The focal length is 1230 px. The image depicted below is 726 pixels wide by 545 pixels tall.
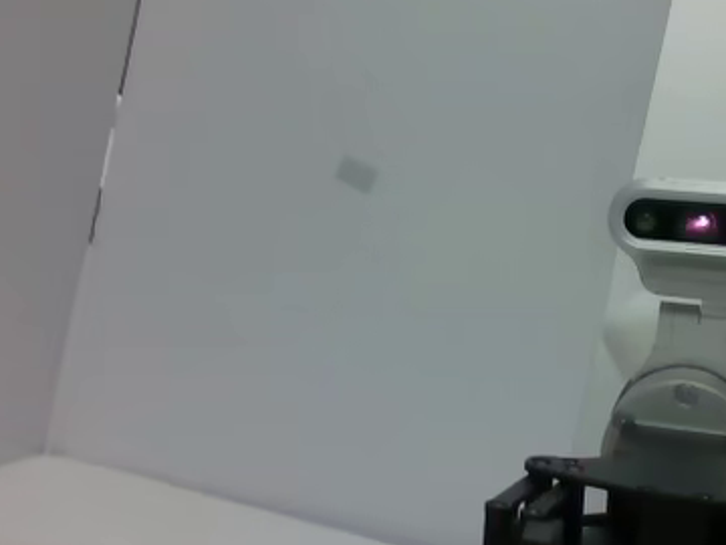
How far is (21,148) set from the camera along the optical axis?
34.36 inches

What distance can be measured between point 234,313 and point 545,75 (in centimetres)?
30.4

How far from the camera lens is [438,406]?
0.933 meters

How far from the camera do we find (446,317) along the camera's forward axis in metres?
0.932

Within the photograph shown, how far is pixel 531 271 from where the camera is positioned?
3.016 ft

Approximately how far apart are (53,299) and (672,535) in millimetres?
641

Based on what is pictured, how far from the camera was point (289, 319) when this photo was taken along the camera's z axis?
0.961 m

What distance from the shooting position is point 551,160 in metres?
0.917

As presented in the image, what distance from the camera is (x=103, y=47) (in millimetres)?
961

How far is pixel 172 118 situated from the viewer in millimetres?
986

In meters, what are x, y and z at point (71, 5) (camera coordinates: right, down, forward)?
(-0.210, -0.194, 0.900)

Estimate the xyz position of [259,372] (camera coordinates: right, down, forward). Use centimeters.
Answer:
(-8.1, 7.8, 96.6)

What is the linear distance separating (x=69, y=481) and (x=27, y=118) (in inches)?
10.65

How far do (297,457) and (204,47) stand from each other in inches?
13.06

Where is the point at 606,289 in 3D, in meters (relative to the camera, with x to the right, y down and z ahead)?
(0.181, 0.013, 0.907)

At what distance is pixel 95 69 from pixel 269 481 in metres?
0.345

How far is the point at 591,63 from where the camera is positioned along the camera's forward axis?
0.911 m

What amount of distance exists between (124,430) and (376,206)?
0.270 m
